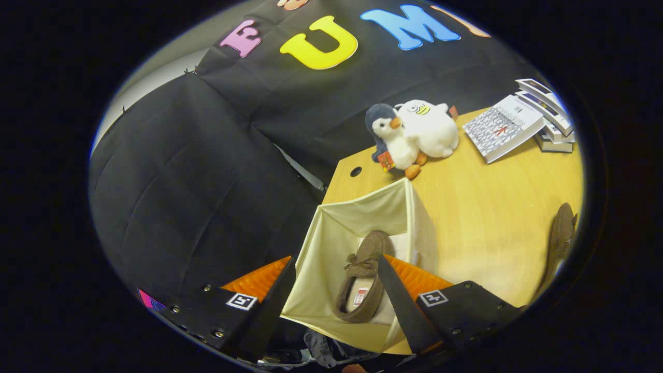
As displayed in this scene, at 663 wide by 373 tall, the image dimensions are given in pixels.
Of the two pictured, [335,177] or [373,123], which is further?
[335,177]

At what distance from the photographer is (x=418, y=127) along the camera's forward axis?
0.36 meters

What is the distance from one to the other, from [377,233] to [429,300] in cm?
28.1

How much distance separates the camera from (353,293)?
0.959ft

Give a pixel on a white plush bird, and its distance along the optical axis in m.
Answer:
[430, 127], 0.348 m

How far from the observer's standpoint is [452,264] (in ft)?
0.78

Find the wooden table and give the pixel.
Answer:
(492, 217)

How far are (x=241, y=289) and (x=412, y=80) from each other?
805 mm

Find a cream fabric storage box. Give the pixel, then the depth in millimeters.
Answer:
(331, 233), 327 millimeters

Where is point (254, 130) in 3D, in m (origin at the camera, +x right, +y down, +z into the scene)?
(-0.457, -0.404, 0.816)

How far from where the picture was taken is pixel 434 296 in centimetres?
6.4

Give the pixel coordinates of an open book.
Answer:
[502,127]

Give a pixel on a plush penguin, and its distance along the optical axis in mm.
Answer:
[393, 140], 401 mm

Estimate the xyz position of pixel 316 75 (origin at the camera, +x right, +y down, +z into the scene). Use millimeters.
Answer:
(-87, -587, 565)

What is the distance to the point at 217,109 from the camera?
0.64 meters

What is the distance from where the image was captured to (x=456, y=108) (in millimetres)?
490

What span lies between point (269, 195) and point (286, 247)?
1.086 ft

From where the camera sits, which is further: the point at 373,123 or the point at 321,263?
the point at 373,123

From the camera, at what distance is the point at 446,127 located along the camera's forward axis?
337 mm

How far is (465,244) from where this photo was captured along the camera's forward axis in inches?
9.49

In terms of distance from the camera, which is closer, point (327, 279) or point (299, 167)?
point (327, 279)

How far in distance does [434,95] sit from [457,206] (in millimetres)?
549
